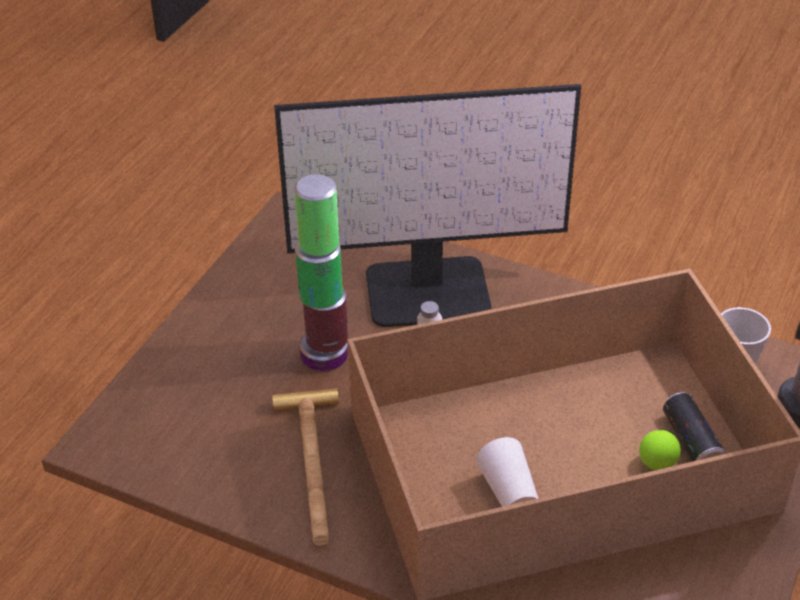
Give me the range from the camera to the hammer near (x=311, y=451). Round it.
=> It's about 2.2 meters away.
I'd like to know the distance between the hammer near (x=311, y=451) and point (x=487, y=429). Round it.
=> 0.3 meters or so.
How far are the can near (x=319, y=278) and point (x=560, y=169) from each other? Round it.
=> I get 0.5 meters.
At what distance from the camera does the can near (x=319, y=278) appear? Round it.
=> 2.2 meters, roughly.
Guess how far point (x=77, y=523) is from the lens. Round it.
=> That's 3.1 meters.
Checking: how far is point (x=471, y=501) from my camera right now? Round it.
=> Roughly 2.1 meters from the viewpoint.
